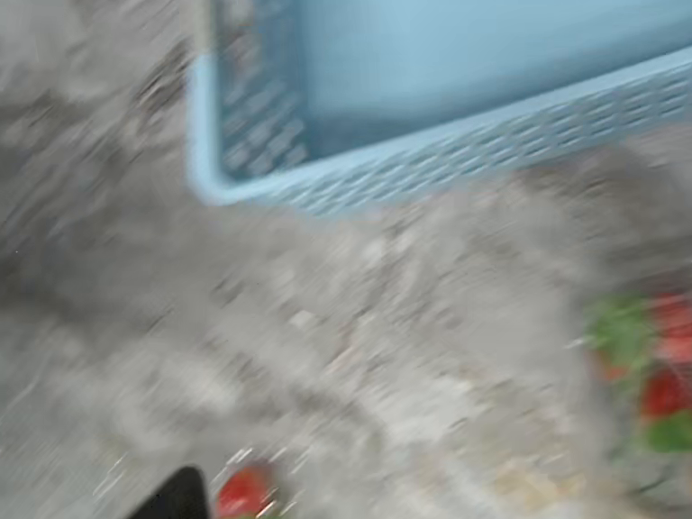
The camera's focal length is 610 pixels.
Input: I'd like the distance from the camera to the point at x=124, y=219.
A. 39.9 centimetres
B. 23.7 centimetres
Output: A
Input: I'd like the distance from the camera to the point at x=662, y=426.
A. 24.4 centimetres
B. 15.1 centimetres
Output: A
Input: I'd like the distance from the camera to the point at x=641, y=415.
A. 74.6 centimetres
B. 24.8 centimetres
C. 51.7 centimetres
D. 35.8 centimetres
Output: B
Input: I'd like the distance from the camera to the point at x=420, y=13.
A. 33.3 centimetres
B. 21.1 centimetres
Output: A
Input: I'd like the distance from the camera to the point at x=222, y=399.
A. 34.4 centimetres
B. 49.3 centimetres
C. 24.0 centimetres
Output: A
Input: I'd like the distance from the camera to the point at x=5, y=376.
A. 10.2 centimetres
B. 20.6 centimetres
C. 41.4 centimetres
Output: C
